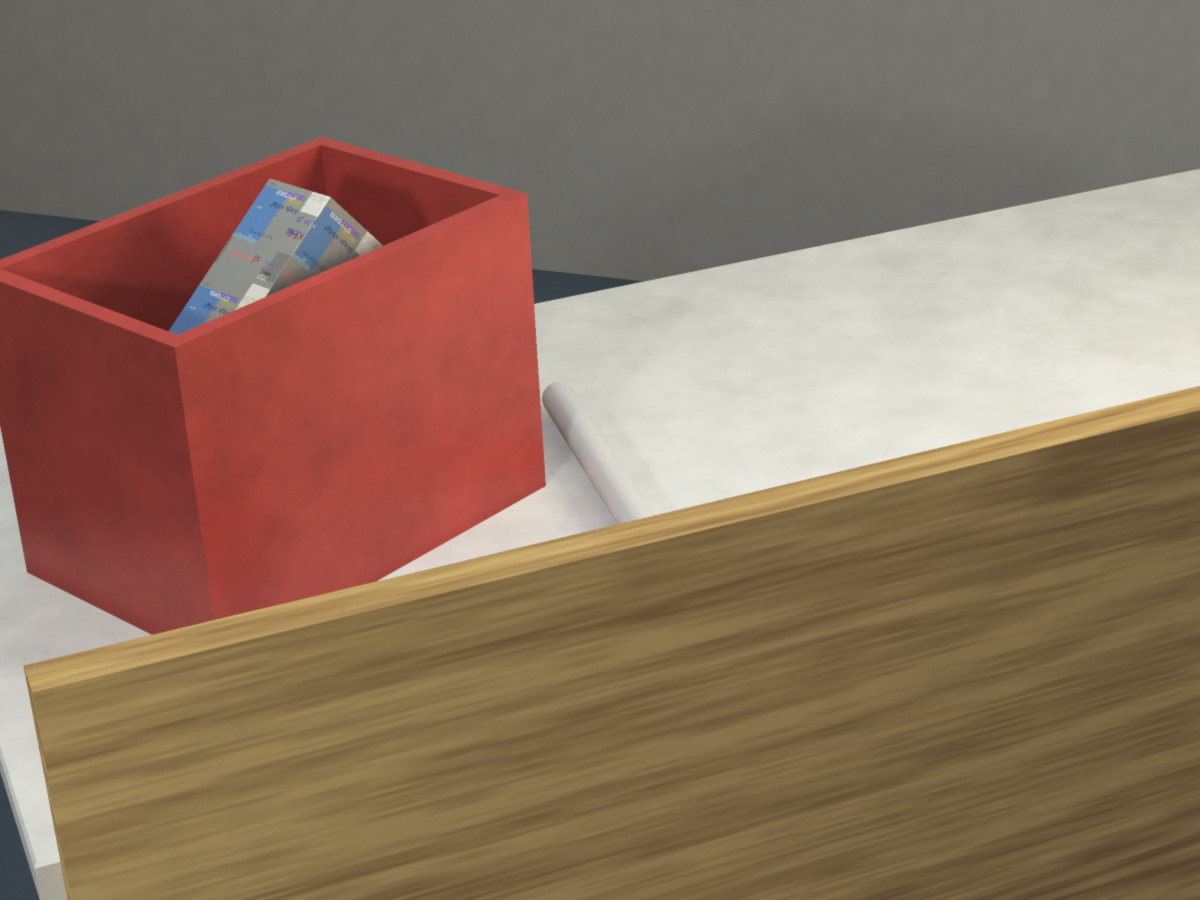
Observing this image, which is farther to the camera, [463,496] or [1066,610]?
[463,496]

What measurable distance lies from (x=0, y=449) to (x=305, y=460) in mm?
386

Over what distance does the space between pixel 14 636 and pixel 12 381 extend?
6.44 inches

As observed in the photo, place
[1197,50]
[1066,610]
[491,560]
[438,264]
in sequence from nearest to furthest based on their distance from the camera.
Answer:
[491,560] < [1066,610] < [438,264] < [1197,50]

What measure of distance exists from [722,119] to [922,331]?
2.27 metres

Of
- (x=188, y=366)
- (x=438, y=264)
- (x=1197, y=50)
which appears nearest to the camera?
(x=188, y=366)

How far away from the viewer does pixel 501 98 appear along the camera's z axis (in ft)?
13.80

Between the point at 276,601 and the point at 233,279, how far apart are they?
0.677 ft

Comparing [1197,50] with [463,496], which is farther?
[1197,50]

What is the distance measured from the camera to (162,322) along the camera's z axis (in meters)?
1.58

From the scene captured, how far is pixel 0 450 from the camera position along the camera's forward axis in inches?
68.34

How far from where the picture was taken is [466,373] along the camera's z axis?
1548 mm

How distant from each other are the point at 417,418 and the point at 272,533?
0.13 meters

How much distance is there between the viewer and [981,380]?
176.4cm

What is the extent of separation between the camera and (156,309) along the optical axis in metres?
1.58

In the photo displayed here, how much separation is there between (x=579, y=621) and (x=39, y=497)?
699 millimetres

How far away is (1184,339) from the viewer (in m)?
1.81

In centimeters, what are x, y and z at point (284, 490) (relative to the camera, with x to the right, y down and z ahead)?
(-19.6, 2.5, 144.8)

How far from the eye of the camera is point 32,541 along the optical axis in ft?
5.08

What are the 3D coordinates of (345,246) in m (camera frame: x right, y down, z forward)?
(-0.163, -0.130, 1.488)

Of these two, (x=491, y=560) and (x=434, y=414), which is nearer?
(x=491, y=560)

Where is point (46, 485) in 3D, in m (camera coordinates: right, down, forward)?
(-0.358, 0.023, 1.507)

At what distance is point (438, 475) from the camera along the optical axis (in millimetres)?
1554
